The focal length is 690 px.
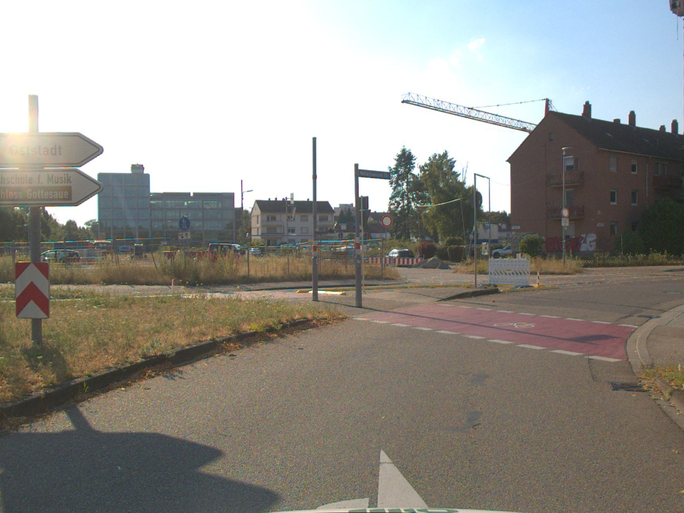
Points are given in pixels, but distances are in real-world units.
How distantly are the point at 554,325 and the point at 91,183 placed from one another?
28.2ft

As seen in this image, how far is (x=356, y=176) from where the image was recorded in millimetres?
18181

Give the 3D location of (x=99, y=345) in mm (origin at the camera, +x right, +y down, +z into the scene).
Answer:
(-3246, 1136, 9367)

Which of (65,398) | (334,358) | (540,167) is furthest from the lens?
(540,167)

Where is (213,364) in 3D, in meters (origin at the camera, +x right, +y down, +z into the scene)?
(-1.70, 1.36, 9.24)

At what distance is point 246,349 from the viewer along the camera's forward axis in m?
10.4

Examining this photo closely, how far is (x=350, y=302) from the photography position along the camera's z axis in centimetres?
1880

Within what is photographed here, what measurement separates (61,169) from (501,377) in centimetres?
668

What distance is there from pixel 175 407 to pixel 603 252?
46.3 m

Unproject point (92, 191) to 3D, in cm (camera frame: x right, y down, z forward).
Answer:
(-349, -86, 977)

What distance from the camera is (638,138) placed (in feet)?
215

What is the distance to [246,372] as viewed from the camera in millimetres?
8487

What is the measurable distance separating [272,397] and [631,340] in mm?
6386

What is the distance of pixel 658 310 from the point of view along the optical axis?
16400 mm

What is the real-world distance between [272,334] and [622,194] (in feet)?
182

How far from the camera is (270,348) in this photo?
10505 millimetres

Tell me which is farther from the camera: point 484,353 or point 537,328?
point 537,328

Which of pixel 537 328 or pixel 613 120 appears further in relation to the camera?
pixel 613 120

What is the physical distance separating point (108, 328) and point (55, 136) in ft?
10.5

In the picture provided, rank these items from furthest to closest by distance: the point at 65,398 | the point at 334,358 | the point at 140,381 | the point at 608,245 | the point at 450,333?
1. the point at 608,245
2. the point at 450,333
3. the point at 334,358
4. the point at 140,381
5. the point at 65,398

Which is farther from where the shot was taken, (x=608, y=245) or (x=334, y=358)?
(x=608, y=245)

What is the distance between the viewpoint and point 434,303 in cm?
1824

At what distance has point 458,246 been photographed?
69917 millimetres
